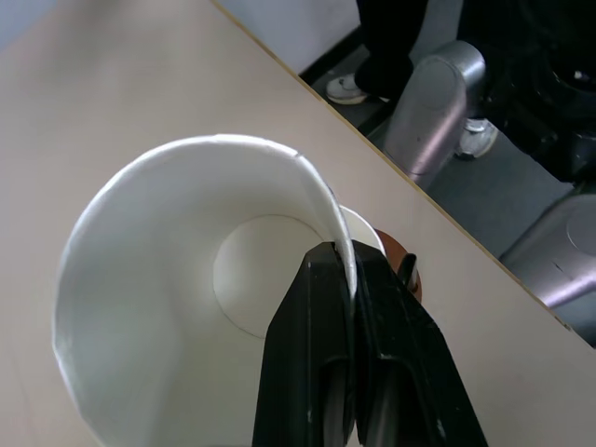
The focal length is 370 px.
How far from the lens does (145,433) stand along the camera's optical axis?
0.271 ft

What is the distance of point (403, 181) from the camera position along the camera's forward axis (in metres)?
0.29

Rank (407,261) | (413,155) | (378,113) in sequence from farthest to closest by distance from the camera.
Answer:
(378,113) → (413,155) → (407,261)

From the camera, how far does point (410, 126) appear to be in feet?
1.49

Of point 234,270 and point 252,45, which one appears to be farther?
point 252,45

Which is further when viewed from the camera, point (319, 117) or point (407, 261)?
point (319, 117)

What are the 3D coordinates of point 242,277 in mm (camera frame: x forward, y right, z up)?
(146, -22, -20)

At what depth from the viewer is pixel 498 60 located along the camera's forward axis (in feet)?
1.21

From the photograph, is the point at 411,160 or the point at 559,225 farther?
the point at 411,160

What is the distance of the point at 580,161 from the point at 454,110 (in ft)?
0.43

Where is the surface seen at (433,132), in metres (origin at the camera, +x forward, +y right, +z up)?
(0.436, 0.161, 0.112)

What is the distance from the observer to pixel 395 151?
19.26 inches

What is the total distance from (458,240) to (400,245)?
4.1 cm

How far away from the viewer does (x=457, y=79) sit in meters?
0.39

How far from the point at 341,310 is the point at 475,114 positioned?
43.4 cm

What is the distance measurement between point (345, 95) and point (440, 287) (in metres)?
0.91

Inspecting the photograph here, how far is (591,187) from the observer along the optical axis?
1.176 ft

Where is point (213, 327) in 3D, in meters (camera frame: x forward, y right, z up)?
(0.138, -0.032, -0.038)

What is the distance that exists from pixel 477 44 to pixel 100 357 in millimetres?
453

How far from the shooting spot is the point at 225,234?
0.14m

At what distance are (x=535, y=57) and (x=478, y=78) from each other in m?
0.07

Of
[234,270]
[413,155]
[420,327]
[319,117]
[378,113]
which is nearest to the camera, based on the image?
[420,327]

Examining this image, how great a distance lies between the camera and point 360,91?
3.433 ft
